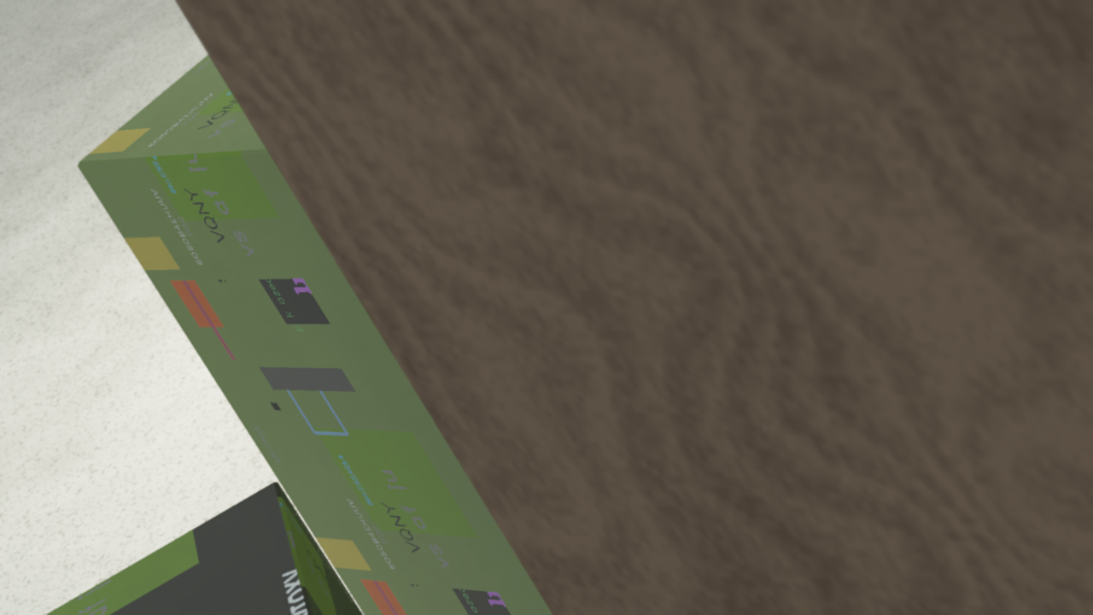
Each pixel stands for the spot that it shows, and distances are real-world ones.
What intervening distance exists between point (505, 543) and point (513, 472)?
0.995 ft

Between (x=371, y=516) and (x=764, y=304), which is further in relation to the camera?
(x=371, y=516)

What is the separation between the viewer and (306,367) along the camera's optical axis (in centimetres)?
93.3

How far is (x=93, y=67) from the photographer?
1855mm

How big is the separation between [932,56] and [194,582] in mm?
364

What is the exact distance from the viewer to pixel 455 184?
57.3 centimetres

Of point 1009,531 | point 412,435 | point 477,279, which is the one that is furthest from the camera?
point 412,435

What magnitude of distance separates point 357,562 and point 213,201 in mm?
125

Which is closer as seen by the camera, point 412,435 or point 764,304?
point 764,304

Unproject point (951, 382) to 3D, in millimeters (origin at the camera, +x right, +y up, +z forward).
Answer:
(57, -11, 518)

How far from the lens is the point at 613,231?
0.551m

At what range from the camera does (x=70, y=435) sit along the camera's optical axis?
4.651 feet

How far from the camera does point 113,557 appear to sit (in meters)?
1.291

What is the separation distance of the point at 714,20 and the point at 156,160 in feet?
1.420

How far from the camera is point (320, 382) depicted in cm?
93.3

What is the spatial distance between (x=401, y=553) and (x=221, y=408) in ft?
1.334

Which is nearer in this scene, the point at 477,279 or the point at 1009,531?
the point at 1009,531

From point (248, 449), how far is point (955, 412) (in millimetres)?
809

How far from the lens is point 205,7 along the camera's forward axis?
1.937ft

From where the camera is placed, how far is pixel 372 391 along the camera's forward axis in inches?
36.11

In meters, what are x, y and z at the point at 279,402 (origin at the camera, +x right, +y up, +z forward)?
(-0.070, -0.025, 0.956)

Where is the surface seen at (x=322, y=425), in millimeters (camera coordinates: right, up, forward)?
(-58, -31, 948)

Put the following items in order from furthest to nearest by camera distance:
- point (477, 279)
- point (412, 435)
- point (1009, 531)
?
point (412, 435) > point (477, 279) > point (1009, 531)
